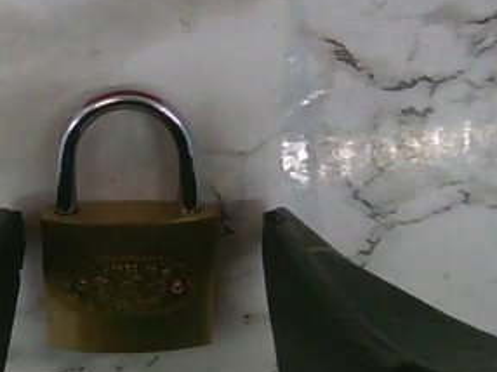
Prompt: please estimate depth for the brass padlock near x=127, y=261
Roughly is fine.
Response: approx. 6 in

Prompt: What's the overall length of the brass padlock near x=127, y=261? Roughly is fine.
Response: approx. 2 in

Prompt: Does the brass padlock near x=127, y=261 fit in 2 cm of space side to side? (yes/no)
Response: no

